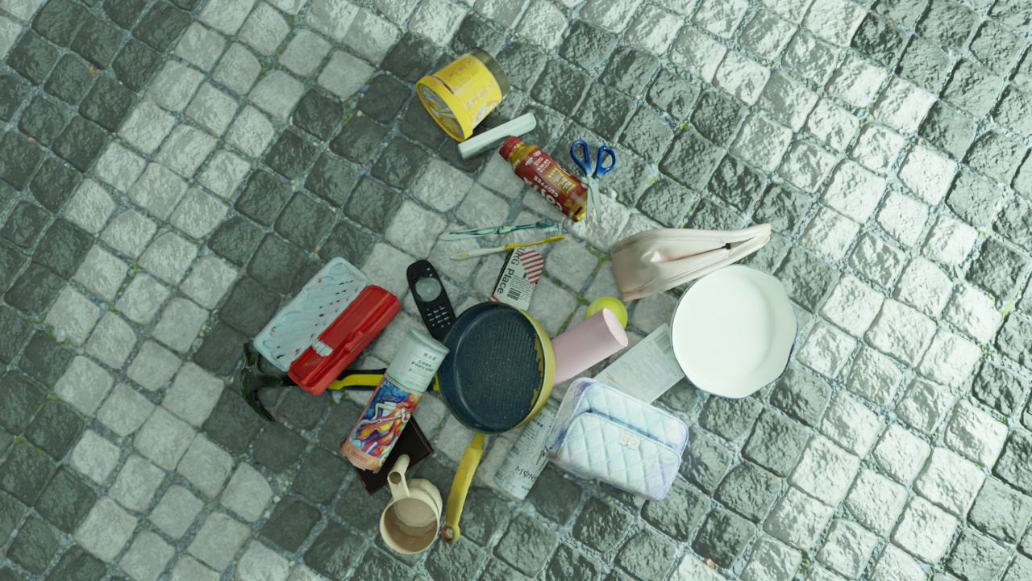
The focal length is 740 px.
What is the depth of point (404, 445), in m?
1.158
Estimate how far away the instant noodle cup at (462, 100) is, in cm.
119.9
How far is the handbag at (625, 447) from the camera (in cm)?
109.6
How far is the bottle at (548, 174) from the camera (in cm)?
119.7
